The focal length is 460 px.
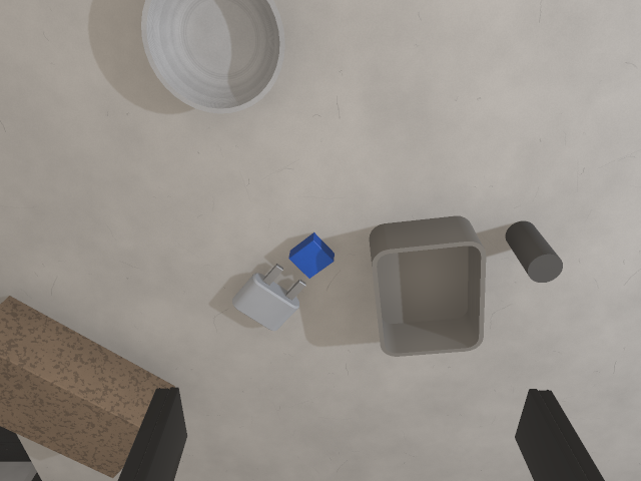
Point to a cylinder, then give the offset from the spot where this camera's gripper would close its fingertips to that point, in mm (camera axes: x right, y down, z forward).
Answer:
[534, 252], offset (130, -39, 174)

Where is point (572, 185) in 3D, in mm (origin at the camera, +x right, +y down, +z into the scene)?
(174, -38, 319)

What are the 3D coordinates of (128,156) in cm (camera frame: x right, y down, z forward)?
(-13.4, -5.9, 32.3)

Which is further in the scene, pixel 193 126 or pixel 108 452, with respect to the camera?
pixel 108 452

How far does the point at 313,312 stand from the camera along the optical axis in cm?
38.1

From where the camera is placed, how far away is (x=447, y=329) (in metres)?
0.365

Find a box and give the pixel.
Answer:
[69,390]

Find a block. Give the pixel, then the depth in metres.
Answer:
(311, 256), 0.340 metres

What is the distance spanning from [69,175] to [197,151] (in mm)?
98

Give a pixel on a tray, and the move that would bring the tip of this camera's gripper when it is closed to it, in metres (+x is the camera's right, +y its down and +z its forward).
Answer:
(429, 286), offset (0.076, -0.011, 0.236)

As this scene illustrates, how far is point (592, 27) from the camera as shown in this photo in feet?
0.890

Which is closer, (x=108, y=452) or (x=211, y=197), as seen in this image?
(x=211, y=197)

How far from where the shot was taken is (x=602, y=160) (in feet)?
1.015

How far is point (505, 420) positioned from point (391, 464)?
12.4 cm

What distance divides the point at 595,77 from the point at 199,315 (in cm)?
33.4

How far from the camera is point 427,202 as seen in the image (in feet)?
1.082

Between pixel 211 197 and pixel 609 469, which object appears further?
pixel 609 469

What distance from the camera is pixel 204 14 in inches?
10.75

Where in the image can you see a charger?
(267, 299)

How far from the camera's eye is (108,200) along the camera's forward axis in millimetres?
340

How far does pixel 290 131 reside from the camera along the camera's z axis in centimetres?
30.9
